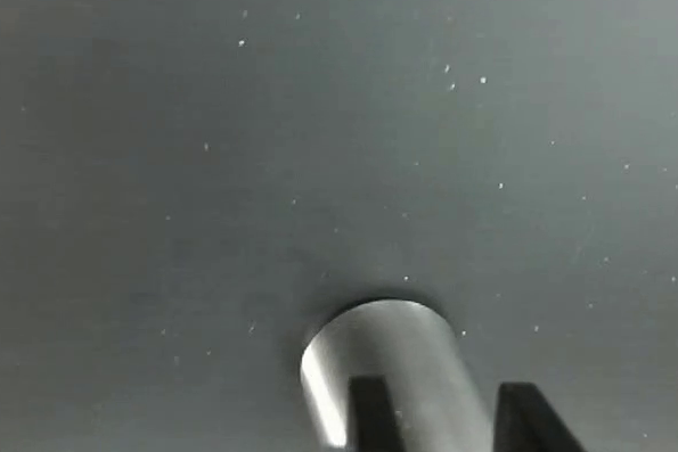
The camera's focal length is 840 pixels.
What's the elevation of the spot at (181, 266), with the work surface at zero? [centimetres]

0.0cm.

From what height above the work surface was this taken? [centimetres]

40.1cm.

